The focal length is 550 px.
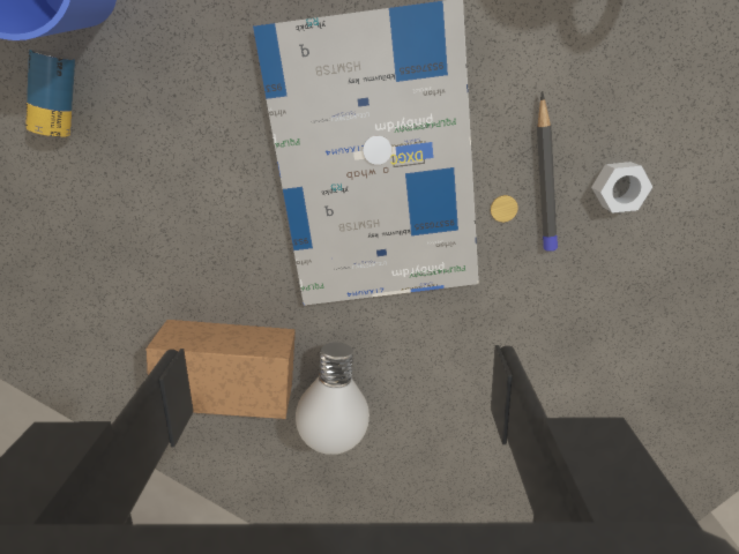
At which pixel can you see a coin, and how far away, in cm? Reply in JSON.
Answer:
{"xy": [377, 150], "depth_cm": 38.6}

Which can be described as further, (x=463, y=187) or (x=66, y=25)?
(x=463, y=187)

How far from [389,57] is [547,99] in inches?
4.54

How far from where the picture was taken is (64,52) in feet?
1.210

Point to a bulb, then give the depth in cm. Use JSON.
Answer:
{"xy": [333, 404], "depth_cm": 41.6}

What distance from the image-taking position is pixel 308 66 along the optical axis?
367 mm

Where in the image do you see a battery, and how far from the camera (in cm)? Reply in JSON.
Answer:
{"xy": [50, 94], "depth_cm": 35.5}

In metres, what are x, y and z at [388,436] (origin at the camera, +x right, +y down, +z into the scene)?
(0.017, 0.140, 0.487)

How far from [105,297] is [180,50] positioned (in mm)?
196

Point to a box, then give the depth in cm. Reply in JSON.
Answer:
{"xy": [231, 366], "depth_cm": 40.2}

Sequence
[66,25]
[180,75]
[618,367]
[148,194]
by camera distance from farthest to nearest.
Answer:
1. [618,367]
2. [148,194]
3. [180,75]
4. [66,25]

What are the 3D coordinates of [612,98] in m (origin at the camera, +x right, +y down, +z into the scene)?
(0.170, -0.125, 0.388)

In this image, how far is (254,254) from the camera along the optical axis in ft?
1.388

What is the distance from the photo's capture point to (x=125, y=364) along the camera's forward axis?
0.455 m

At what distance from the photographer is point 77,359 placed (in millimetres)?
452

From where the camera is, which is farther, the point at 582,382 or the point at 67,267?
the point at 582,382

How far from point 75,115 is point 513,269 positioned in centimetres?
33.6

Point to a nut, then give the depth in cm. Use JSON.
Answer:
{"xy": [633, 193], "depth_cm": 40.4}

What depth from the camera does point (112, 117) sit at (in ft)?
1.262

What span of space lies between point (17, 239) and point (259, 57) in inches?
9.00

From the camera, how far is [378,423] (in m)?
0.481

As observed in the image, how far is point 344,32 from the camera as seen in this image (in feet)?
1.182

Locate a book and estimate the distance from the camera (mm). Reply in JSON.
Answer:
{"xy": [328, 129], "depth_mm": 382}
